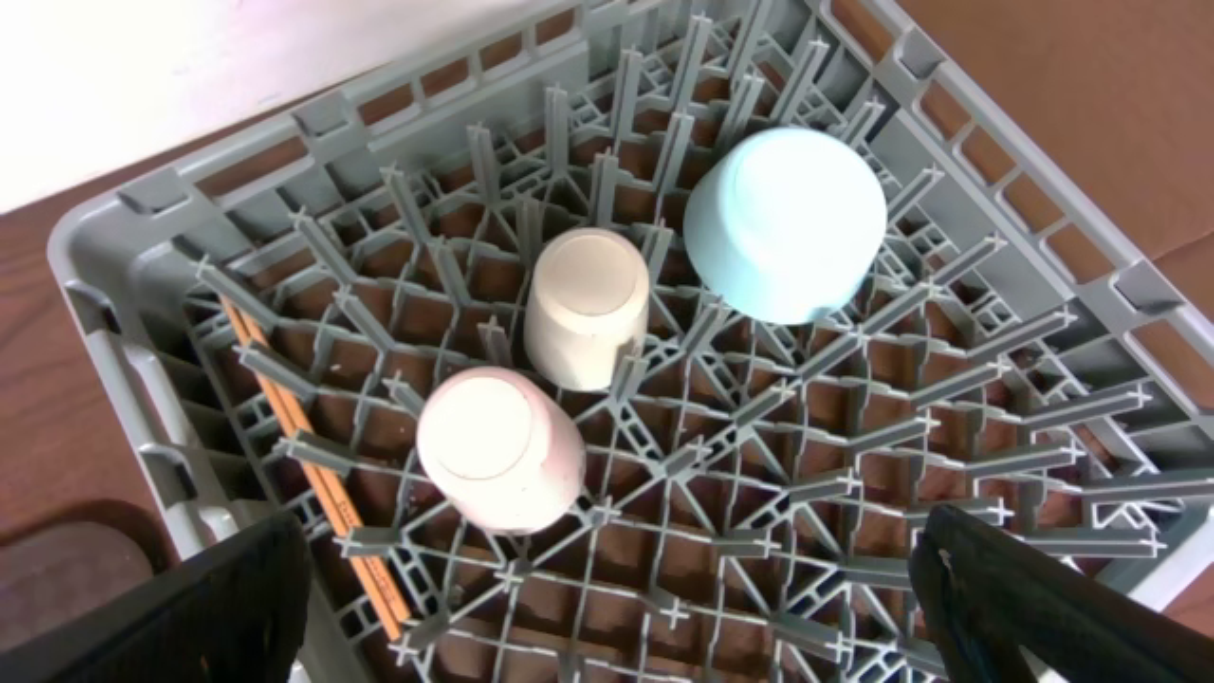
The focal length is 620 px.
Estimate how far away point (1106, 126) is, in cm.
48.1
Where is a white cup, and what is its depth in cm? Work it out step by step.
Position in the image: (499, 439)
Edges: (451, 500), (551, 401)
Size in pixels = √((551 - 451)² + (500 - 401)²) = 141 px
Physical size ≈ 5.7 cm
Depth = focal length · physical size / size in pixels = 620 · 5.7 / 141 = 25.1 cm
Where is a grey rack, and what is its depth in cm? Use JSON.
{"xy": [975, 391], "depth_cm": 39.1}
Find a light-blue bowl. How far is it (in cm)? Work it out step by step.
Position in the image: (786, 205)
Edges: (719, 295), (858, 156)
Size in pixels = √((858 - 719)² + (295 - 156)²) = 197 px
Physical size ≈ 11.1 cm
Depth = focal length · physical size / size in pixels = 620 · 11.1 / 197 = 34.9 cm
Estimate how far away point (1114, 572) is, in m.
0.34
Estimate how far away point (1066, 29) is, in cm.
50.9
